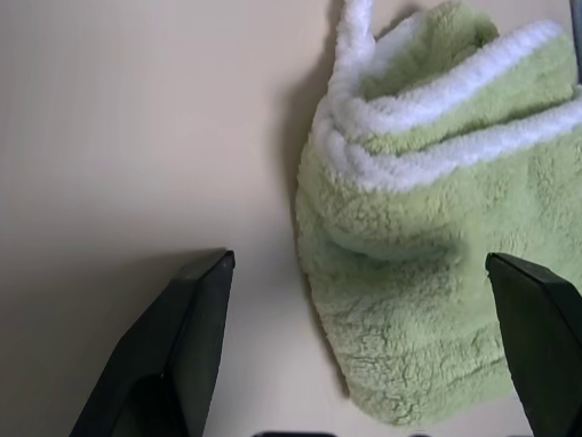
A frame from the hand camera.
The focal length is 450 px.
Q1. How far into the scene is the spot at [178, 301], counting from the camera?
A1. About 9.1 centimetres.

Q2. what is distance of the spot at [164, 335] to the camera
A2. Looks like 8.1 centimetres.

Q3. I want the one farther from the camera, the spot at [453, 191] or the spot at [400, 380].
A3. The spot at [400, 380], it's more distant.

Q4. Estimate the camera's range to the spot at [359, 53].
A4. I'd say 15.5 centimetres.

